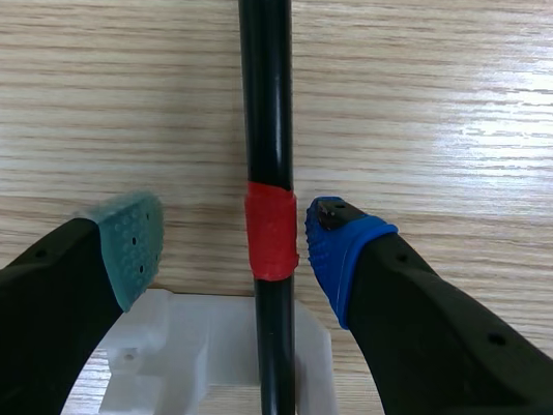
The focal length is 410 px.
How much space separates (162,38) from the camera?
112 mm

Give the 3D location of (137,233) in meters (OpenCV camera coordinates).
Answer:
(-0.032, 0.006, 0.093)

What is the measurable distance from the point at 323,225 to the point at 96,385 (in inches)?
6.17

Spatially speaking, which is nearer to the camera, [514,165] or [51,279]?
[51,279]

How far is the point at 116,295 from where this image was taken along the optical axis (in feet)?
0.291

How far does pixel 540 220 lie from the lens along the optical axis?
147 millimetres

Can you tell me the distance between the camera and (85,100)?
0.397 feet

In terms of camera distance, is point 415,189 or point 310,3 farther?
point 415,189

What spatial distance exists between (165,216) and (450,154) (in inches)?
3.90

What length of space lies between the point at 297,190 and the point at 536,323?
12.3 centimetres

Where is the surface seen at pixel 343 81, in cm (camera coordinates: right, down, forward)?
(2.0, -3.8, 12.0)

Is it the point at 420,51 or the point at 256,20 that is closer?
the point at 256,20

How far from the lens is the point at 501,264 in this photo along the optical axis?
0.516 feet

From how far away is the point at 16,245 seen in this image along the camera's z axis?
0.484 ft

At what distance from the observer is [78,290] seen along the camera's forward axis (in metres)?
0.075

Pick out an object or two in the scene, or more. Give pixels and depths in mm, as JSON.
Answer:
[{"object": "white plastic stand", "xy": [209, 364], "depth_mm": 145}, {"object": "wooden table", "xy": [473, 66], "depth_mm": 119}, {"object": "black charging rod", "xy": [265, 85], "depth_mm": 77}]

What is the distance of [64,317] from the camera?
71mm

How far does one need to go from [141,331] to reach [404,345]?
0.101 m
